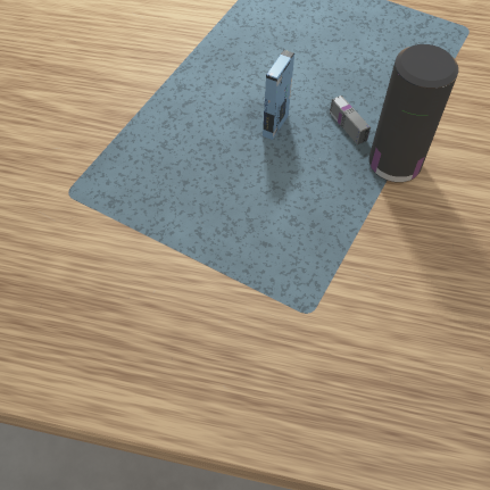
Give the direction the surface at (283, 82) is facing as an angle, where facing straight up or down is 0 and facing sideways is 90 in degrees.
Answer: 90°.
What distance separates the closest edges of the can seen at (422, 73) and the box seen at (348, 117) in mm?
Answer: 13 millimetres.
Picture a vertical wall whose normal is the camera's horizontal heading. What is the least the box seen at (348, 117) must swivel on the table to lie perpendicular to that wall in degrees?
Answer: 31°.
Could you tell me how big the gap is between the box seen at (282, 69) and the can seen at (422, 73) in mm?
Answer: 97 millimetres.
